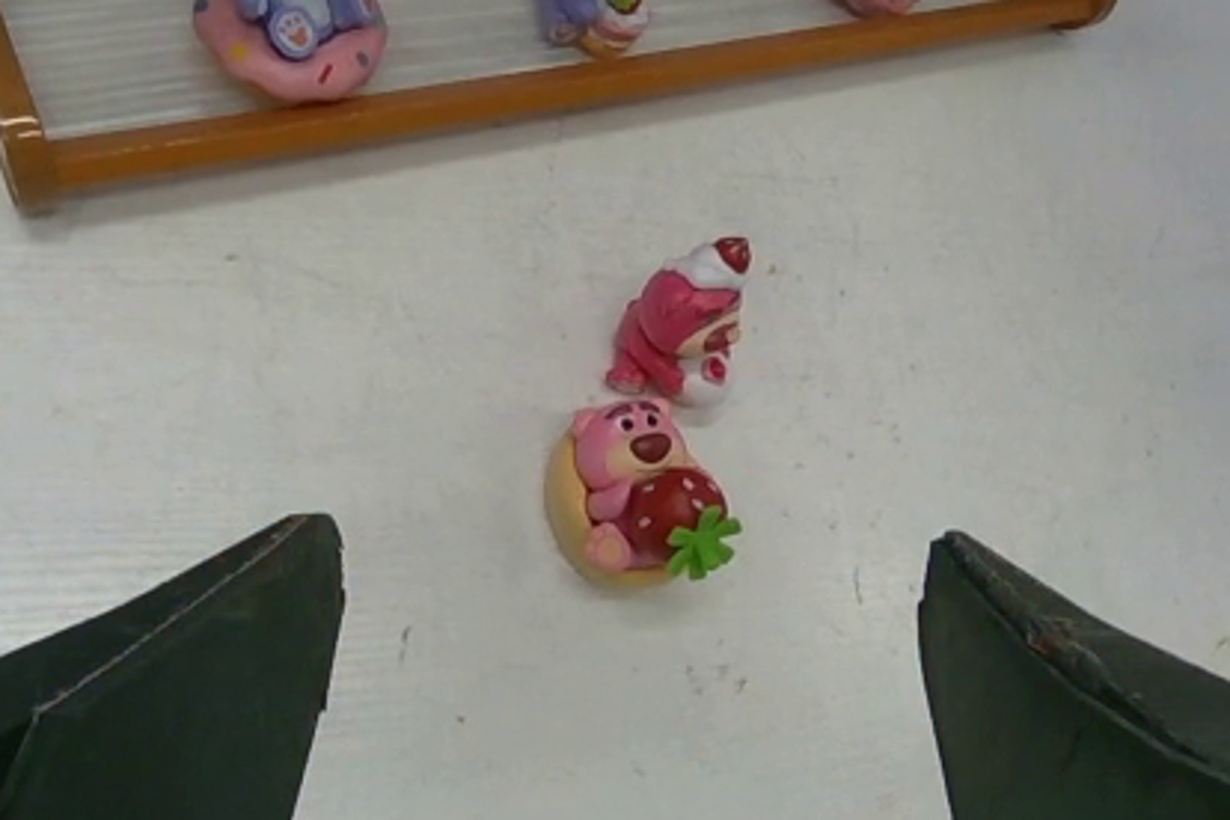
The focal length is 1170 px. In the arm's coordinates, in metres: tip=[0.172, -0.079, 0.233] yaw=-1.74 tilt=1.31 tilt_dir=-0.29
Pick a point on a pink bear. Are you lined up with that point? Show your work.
Pink bear: pixel (637, 494)
Where the gripper would land, going straight down: (351, 746)
Error right in the picture ≈ 0.072 m
Error up in the picture ≈ 0.074 m
Picture right, in the arm's axes = (cos(yaw), sin(yaw)) = (cos(-1.74), sin(-1.74)) = (-0.168, -0.986)
Picture up, in the arm's axes = (-sin(yaw), cos(yaw)) = (0.986, -0.168)
Move = error right × picture right + error up × picture up = 0.072 × (-0.168, -0.986) + 0.074 × (0.986, -0.168) = (0.061, -0.083) m
Target = tip + move = (0.172, -0.079) + (0.061, -0.083) = (0.233, -0.162) m
Length of the move = √(0.061² + (-0.083)²) = 0.103 m
Lined up (within 0.02 m)? 0.103 ≥ 0.02, so no
